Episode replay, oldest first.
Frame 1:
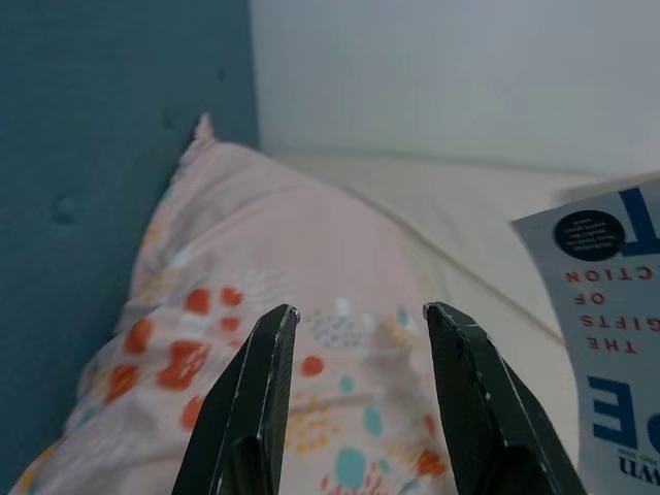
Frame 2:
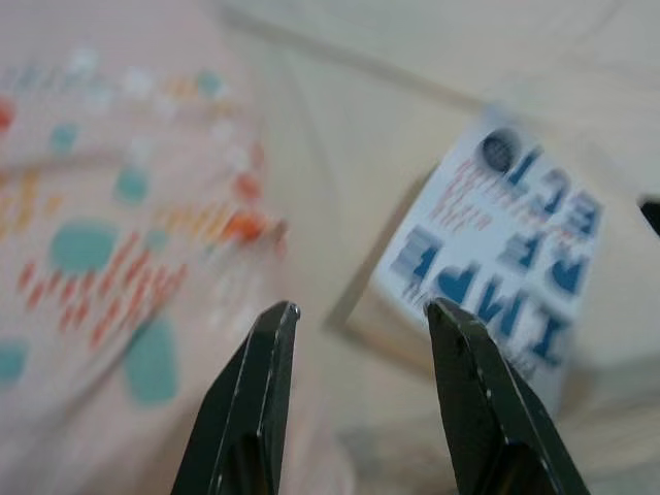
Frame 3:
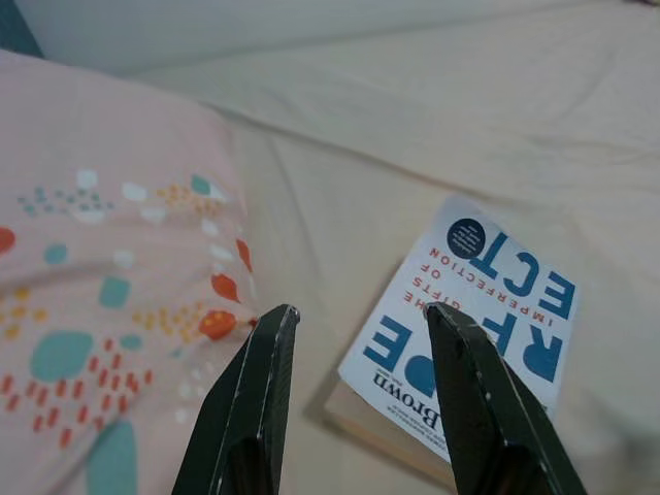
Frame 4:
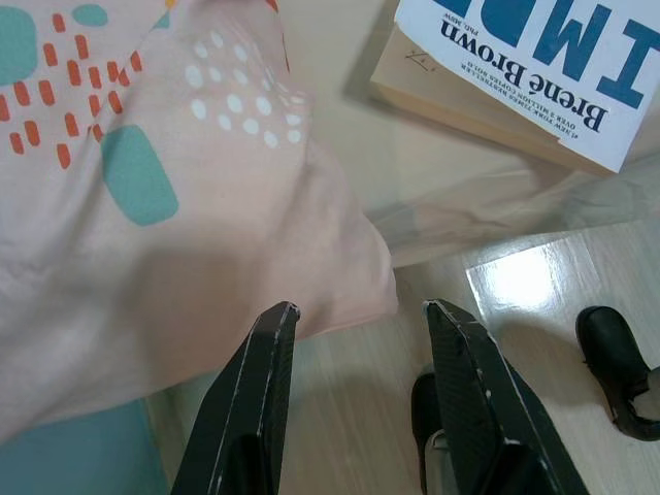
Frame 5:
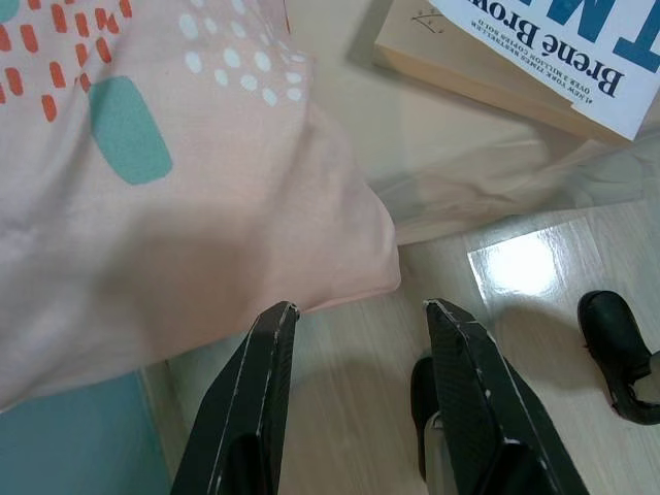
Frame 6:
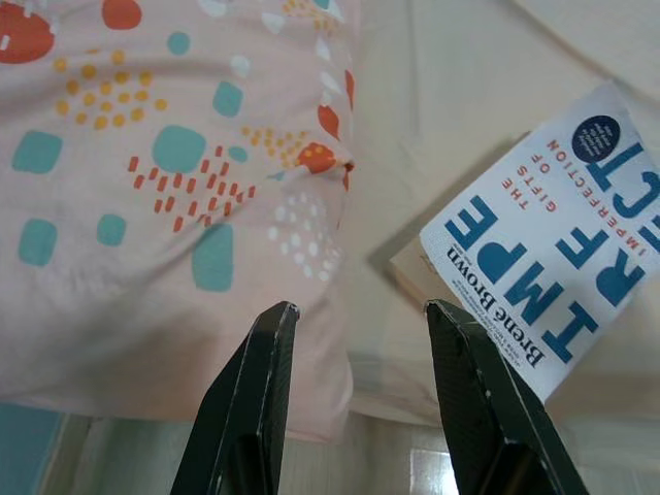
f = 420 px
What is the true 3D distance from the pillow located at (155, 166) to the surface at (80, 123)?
0.045 metres

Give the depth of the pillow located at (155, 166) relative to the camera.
0.229 metres

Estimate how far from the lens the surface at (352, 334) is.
0.321 metres

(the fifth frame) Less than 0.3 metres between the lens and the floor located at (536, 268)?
no

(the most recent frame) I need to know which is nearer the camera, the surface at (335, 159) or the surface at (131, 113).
the surface at (131, 113)

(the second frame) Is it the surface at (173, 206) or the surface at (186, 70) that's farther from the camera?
the surface at (186, 70)

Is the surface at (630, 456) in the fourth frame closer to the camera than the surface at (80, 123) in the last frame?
no

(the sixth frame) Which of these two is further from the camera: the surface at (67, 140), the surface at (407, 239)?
the surface at (407, 239)

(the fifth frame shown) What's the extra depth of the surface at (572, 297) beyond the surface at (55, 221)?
0.482 metres

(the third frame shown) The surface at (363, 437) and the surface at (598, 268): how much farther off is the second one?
0.090 metres

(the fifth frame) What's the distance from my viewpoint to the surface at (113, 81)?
0.151 metres

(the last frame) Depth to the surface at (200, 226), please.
0.231 metres

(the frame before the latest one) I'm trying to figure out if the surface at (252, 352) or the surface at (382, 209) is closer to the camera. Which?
the surface at (252, 352)

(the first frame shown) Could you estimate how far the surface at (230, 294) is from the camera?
0.404 metres

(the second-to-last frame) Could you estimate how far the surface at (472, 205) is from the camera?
0.292 metres

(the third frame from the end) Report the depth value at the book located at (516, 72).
0.214 metres

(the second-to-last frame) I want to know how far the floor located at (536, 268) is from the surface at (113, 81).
0.637 metres

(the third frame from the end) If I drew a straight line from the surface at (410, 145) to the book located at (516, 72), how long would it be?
0.067 metres

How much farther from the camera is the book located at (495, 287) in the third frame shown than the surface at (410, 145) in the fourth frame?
0.096 metres

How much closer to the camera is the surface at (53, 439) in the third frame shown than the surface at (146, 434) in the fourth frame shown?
0.437 metres

